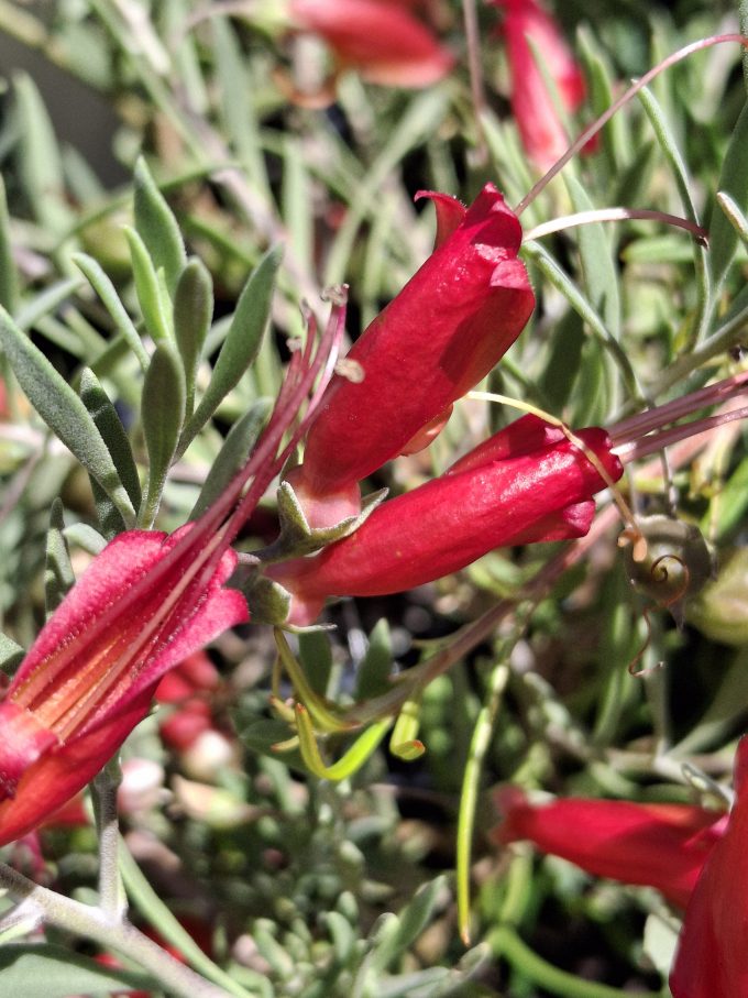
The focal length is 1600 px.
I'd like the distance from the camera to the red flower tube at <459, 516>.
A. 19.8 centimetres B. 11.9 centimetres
B.
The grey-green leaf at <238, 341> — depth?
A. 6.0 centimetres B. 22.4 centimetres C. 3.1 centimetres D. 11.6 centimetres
D.
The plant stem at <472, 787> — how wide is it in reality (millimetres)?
1 millimetre.
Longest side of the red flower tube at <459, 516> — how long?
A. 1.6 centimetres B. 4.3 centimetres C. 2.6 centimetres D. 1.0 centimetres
C.
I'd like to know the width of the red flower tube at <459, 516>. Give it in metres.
0.007 metres.
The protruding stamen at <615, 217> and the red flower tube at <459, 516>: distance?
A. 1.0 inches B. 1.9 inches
A.
